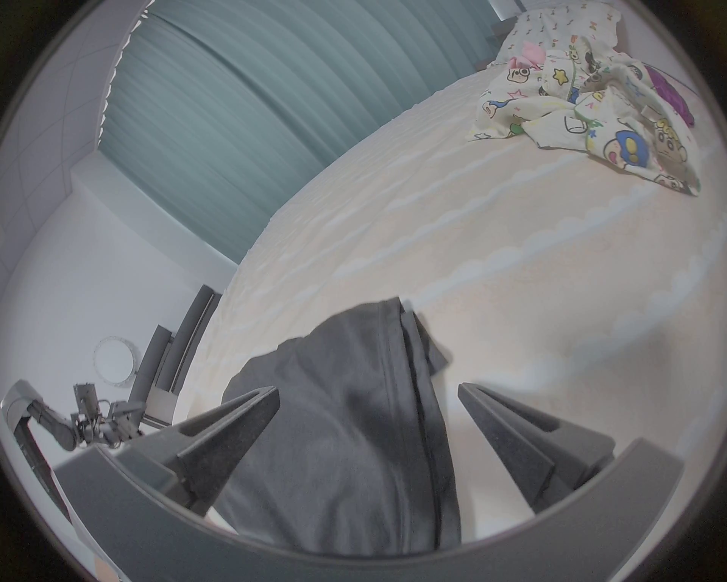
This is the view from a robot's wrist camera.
Which is closer to the camera if you compare the surface at (402,219) and the surface at (249,331)?
surface at (402,219)
Is the surface at (205,216) or the surface at (219,179) the nearer one?
surface at (219,179)
Given the surface at (183,267) and the surface at (512,407), return the one farther from the camera.
surface at (183,267)
How much distance separates the camera from the surface at (202,300), in metres? Digits only.
1.80
Tell me the distance between the surface at (202,300) and the surface at (512,407). Answer in metres. Digits only.
2.53
Quick check: how far is the surface at (249,331) from the surface at (205,216), in metres? Digits only.
2.16
